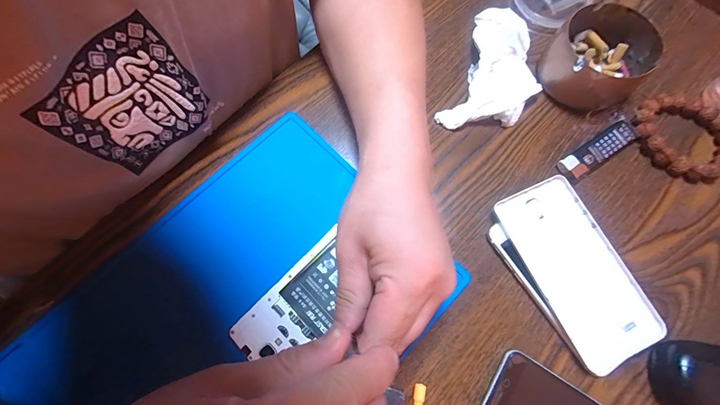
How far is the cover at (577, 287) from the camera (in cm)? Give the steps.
Endpoints: (517, 192), (629, 358)
Actual size ≈ 16.6 cm
Size in pixels = √((629 - 517)² + (358 - 192)²) = 200 px
Focal length ≈ 320 px
Depth = focal length × actual size / size in pixels = 320 × 16.6 / 200 = 26.6 cm
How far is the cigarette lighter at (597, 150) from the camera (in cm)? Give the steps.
Endpoints: (562, 174), (633, 125)
Actual size ≈ 8.0 cm
Size in pixels = √((633 - 562)² + (174 - 125)²) = 86 px
Depth = focal length × actual size / size in pixels = 320 × 8.0 / 86 = 29.8 cm
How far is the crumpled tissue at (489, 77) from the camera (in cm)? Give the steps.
Endpoints: (506, 7), (457, 128)
Actual size ≈ 13.1 cm
Size in pixels = √((506 - 457)² + (128 - 7)²) = 131 px
Depth = focal length × actual size / size in pixels = 320 × 13.1 / 131 = 32.0 cm
